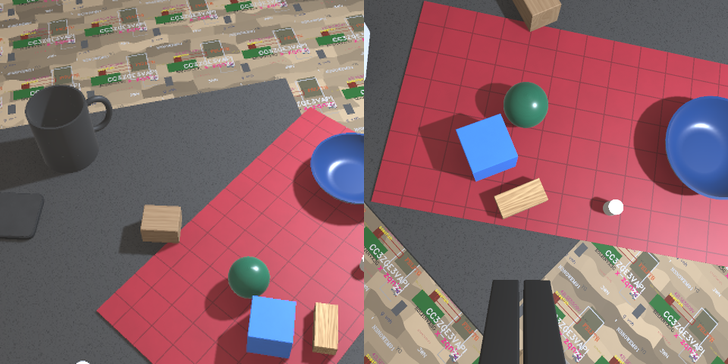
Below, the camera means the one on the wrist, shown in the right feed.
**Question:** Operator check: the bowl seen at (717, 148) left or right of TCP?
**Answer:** right

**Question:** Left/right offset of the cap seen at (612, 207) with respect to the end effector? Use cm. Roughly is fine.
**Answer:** 10 cm to the right

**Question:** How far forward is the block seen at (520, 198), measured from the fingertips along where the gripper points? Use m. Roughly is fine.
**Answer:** 0.23 m

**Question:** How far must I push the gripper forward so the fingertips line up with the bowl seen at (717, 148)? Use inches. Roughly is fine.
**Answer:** 12 in

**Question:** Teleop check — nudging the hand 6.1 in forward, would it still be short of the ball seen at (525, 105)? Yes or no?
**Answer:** yes

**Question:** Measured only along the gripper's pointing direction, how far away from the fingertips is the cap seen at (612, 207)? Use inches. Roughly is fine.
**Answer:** 9 in

